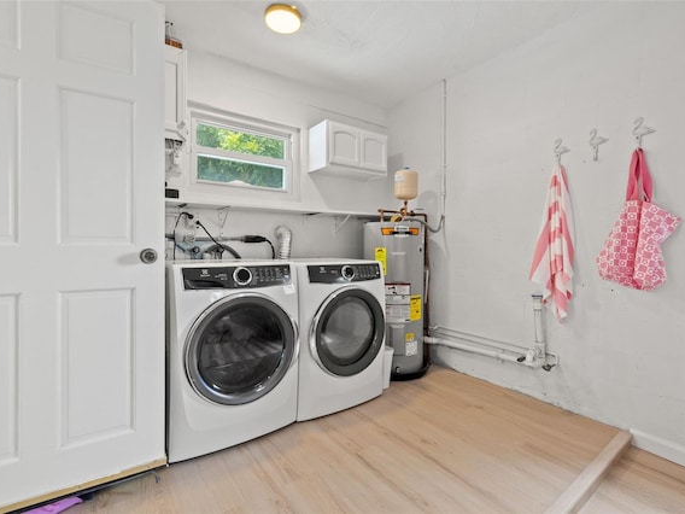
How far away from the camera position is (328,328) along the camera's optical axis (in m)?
2.16

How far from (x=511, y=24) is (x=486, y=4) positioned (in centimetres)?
31

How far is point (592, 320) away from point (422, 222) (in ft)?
4.32

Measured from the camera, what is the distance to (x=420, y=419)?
2.05 meters

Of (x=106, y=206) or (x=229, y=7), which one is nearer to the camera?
(x=106, y=206)

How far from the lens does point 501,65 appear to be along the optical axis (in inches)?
98.9

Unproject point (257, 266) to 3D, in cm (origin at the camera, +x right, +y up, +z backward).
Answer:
(-45, -5, -186)

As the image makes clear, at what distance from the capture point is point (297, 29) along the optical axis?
7.11 ft

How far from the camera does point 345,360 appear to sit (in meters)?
2.17

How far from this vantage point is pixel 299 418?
2.00m

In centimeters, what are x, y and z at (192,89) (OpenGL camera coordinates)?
(-106, 118, -250)

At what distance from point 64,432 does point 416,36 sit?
280 cm

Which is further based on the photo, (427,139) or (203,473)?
(427,139)

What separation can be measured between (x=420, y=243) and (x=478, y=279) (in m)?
0.52

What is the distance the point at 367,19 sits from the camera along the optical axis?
212 cm

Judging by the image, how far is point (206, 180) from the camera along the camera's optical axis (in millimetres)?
2590

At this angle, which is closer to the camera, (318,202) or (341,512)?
(341,512)

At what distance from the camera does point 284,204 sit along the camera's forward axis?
2.89 meters

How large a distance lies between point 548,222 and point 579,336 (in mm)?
715

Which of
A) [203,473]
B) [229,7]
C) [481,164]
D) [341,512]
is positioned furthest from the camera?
[481,164]

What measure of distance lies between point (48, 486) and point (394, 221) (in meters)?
2.48

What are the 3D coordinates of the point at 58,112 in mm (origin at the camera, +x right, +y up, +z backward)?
(-1091, 554, -1369)

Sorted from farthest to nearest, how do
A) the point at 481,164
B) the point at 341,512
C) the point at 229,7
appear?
1. the point at 481,164
2. the point at 229,7
3. the point at 341,512
